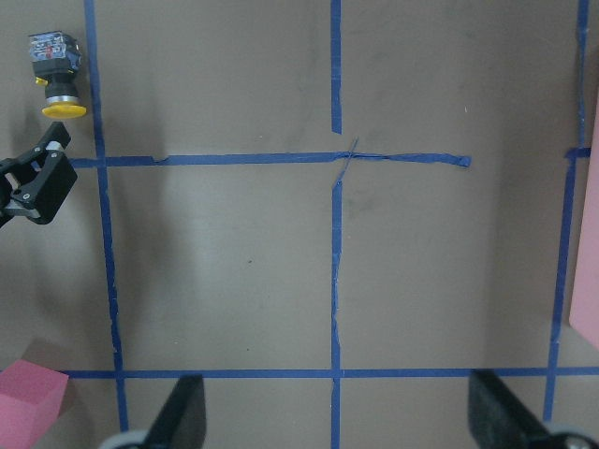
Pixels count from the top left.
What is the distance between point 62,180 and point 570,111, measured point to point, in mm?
476 millimetres
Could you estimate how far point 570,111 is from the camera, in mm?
427 millimetres
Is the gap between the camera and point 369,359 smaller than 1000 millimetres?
Yes
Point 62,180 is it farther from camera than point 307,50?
No
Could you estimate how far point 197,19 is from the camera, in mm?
423 millimetres
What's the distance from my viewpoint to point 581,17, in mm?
412 millimetres
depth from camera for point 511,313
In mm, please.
463 millimetres
